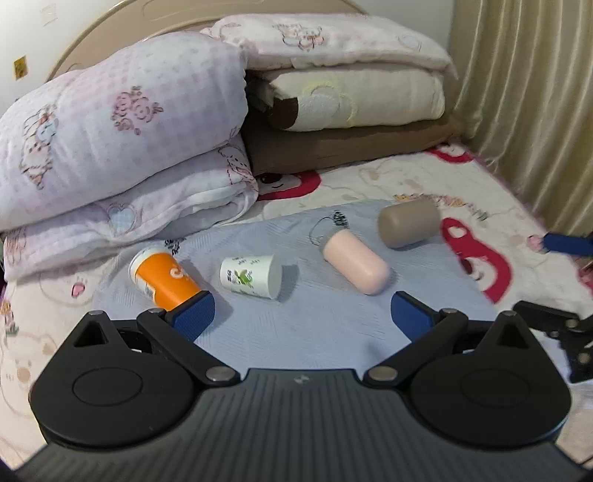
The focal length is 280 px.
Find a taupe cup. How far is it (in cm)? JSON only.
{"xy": [408, 224], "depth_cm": 44.8}
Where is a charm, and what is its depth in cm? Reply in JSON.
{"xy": [334, 223], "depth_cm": 53.4}
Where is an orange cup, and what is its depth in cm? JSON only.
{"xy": [165, 276], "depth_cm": 36.2}
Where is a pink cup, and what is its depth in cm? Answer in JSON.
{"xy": [355, 265], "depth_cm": 40.5}
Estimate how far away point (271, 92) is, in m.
0.530
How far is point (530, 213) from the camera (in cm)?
57.8
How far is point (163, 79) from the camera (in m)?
0.340
